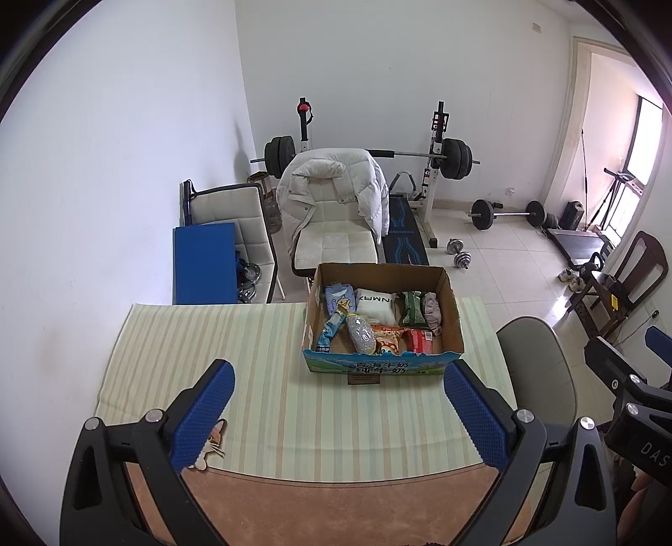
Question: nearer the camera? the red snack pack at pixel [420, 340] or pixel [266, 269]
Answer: The red snack pack at pixel [420, 340]

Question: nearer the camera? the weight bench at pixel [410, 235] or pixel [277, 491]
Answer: Pixel [277, 491]

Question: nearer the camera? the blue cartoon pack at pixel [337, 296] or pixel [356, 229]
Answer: The blue cartoon pack at pixel [337, 296]

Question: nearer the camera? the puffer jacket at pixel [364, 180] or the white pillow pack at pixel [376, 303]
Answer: The white pillow pack

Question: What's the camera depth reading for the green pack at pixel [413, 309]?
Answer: Approx. 616 mm

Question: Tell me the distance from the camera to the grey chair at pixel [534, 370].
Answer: Approx. 473 mm

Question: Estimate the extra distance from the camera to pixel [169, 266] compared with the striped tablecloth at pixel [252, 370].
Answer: Approx. 377 mm

